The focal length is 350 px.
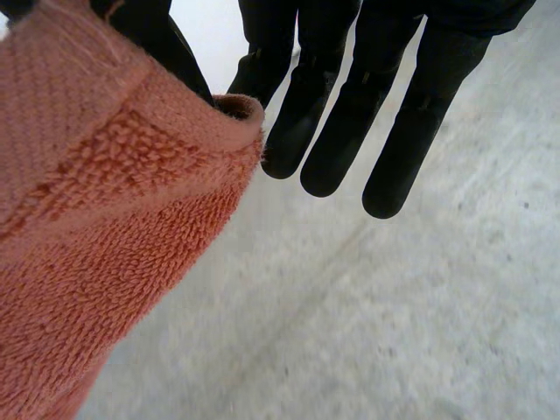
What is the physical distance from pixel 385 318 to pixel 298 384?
19.1 cm

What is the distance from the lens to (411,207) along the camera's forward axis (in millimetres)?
715

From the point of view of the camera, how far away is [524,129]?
0.737 meters

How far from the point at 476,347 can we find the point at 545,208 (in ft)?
0.986

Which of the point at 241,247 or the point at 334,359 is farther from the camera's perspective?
the point at 241,247

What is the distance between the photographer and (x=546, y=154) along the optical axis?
2.277ft

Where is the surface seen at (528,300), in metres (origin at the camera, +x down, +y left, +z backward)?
(0.157, -0.421, -0.573)

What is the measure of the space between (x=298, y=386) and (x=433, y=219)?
0.409 m

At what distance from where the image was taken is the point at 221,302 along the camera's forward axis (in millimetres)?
721

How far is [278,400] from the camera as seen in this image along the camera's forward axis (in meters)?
0.593

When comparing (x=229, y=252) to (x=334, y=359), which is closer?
(x=334, y=359)

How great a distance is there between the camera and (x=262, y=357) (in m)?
0.638

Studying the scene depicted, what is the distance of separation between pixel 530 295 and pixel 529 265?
0.175 ft

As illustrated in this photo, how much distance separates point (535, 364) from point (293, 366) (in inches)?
15.07

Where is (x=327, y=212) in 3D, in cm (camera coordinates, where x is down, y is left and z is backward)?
(1.1, -11.2, -76.6)

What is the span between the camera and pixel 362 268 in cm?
67.7

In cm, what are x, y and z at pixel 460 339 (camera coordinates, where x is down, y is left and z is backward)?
(21.9, -30.5, -56.7)

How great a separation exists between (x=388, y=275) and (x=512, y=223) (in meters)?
0.251

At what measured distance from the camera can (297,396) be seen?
58.8 centimetres

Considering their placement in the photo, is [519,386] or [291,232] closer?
[519,386]

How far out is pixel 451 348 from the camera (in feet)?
1.846
